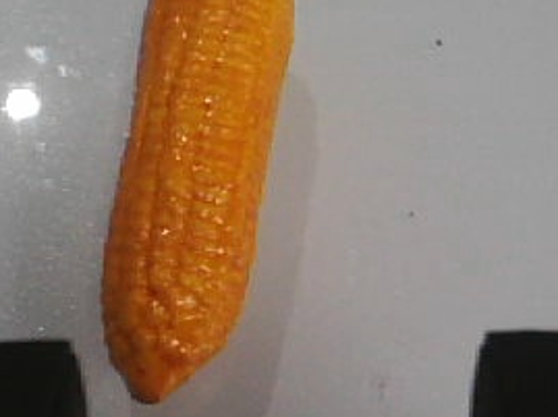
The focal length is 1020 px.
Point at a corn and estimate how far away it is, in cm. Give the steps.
Location: (216, 34)
Edges: (123, 160), (264, 185)
Size in the image = √((264 - 123)² + (185 - 160)²) = 143 px
Actual size ≈ 3.8 cm
Distance = focal length · actual size / size in the image = 1020 · 3.8 / 143 = 27.1 cm
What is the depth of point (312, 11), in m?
0.342
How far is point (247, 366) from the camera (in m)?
0.280
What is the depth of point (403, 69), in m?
0.332
